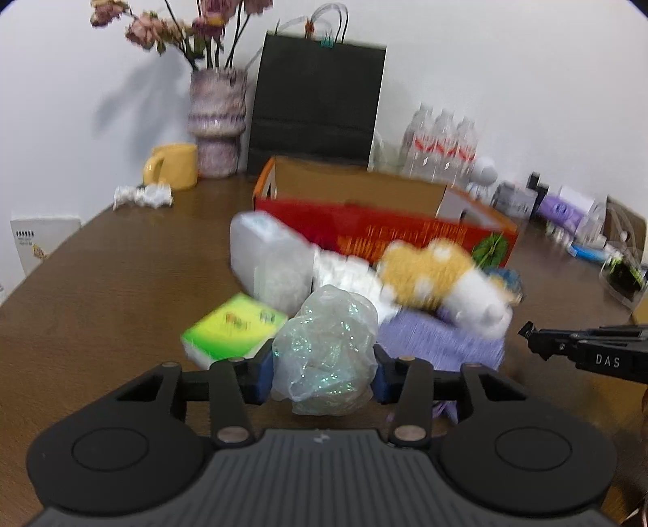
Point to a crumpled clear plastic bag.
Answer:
[324,348]

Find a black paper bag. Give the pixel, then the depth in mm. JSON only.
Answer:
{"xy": [316, 109], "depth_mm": 558}

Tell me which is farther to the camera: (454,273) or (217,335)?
(454,273)

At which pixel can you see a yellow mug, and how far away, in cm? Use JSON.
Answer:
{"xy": [172, 166], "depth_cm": 49.0}

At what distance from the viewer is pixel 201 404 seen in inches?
6.67

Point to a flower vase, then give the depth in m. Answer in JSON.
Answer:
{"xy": [216, 121], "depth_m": 0.539}

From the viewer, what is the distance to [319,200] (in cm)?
52.9

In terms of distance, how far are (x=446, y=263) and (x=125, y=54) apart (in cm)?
87.5

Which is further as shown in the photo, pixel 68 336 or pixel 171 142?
pixel 171 142

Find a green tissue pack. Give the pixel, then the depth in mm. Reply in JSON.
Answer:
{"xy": [235, 328], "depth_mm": 206}

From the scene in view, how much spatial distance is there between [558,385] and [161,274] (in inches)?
16.34

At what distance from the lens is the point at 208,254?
1.085 feet

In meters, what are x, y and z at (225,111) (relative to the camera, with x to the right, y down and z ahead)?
(-0.201, -0.327, 0.535)

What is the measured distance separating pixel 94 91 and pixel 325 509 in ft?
3.146

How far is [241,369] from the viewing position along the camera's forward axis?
10.2cm

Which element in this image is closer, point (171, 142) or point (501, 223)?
point (501, 223)

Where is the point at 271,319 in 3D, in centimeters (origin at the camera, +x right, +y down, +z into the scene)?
(-3.9, 3.5, 22.1)

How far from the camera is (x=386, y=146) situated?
27.69 inches

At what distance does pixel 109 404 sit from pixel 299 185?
19.25 inches

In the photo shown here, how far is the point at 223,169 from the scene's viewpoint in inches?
24.22

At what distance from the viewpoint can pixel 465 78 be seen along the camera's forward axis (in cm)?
61.9

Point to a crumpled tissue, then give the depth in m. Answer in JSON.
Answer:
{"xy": [141, 197], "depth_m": 0.434}

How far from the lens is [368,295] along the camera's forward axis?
0.836 ft
